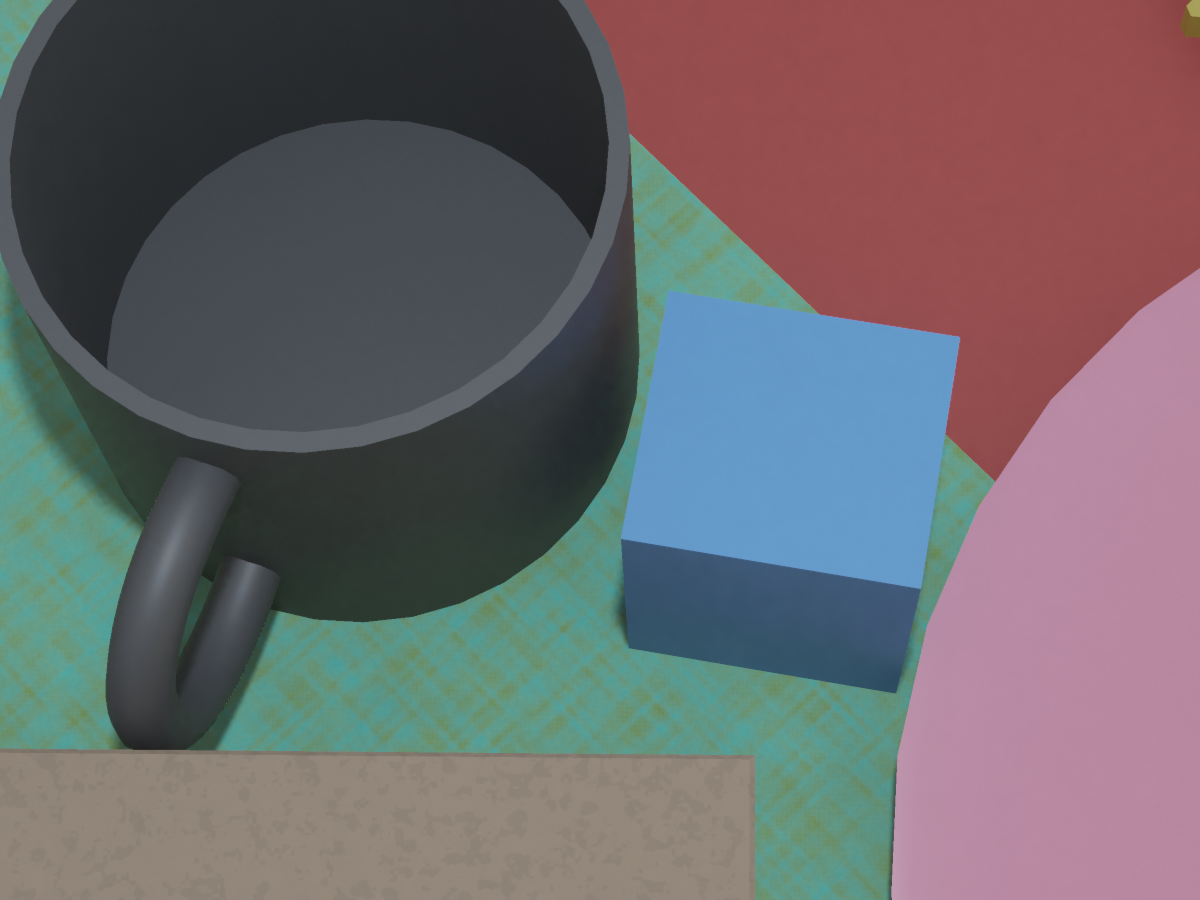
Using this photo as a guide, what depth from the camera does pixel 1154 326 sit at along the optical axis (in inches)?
18.74

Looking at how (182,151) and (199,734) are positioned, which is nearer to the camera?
(199,734)

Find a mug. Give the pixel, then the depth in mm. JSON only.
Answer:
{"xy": [322, 299], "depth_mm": 496}

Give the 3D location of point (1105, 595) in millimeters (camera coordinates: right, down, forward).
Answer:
(79, 23, 465)

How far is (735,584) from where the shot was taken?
43.6 centimetres

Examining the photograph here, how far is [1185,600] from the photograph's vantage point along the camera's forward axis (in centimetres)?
46.7

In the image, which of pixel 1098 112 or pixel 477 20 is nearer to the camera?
pixel 477 20

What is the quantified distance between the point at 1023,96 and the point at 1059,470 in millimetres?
77

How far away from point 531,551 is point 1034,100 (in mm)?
119

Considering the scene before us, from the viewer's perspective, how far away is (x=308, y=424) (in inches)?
19.21

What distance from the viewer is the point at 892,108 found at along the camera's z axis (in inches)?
20.15

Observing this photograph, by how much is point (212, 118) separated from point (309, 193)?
0.074 feet

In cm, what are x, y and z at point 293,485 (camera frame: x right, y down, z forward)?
(-4.3, 0.5, 41.9)

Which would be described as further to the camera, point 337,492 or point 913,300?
point 913,300

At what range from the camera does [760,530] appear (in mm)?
426

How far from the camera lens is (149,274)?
0.498m

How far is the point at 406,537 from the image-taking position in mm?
445
